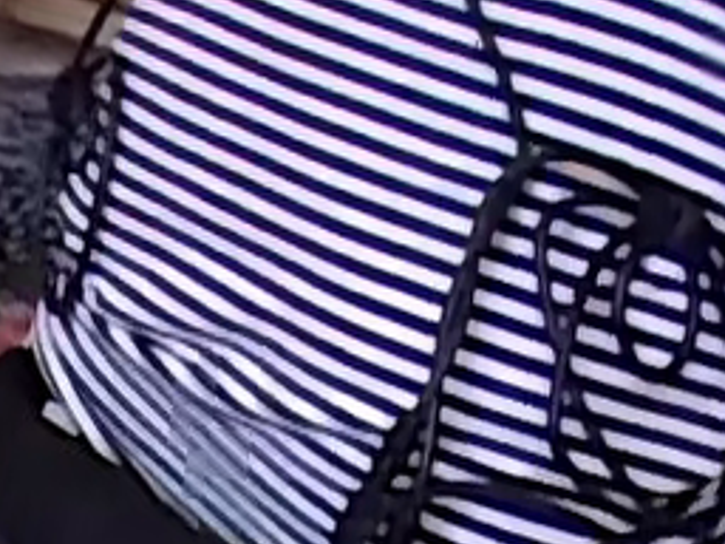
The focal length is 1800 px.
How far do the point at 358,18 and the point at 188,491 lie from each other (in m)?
0.200

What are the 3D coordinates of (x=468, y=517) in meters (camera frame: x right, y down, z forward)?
(0.038, 0.089, 0.659)

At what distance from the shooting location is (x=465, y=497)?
65.6 cm

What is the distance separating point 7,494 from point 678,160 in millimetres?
314

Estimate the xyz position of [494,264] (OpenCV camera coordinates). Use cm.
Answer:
(4.6, -0.2, 63.5)

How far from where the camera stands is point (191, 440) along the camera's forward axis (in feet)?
2.350

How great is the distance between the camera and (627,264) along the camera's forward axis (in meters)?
0.630

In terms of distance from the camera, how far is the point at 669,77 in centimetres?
63.9

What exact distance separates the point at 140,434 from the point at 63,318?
7.2 centimetres

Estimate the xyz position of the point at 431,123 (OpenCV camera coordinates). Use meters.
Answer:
(0.024, -0.053, 0.646)

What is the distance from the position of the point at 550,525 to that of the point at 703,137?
151 millimetres

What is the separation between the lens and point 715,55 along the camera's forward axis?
2.147 feet

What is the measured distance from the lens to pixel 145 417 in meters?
0.731

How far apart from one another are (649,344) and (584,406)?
3.2cm

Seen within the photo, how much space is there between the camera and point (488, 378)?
0.641 metres

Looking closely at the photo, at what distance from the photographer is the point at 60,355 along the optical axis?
77.5 cm

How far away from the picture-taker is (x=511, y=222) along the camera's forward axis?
2.073ft
